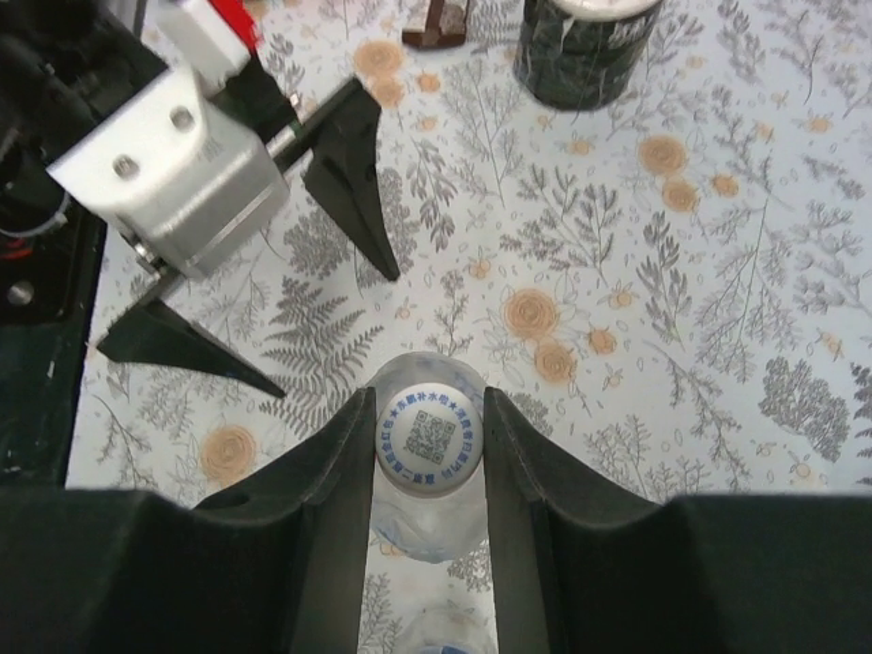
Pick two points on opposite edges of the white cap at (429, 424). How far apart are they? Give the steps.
Actual size ≈ 2.8 cm
Edge pixels: (429, 383), (429, 495)
Size in the image = 495 − 383 = 112 px
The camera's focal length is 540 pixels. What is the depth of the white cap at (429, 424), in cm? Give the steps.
Distance from the camera = focal length × actual size / size in the image = 540 × 2.8 / 112 = 13.5 cm
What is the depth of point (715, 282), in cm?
40.2
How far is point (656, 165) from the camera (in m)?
0.438
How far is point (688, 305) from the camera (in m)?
0.397
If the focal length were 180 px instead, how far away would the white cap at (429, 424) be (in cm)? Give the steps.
Distance from the camera = focal length × actual size / size in the image = 180 × 2.8 / 112 = 4.5 cm
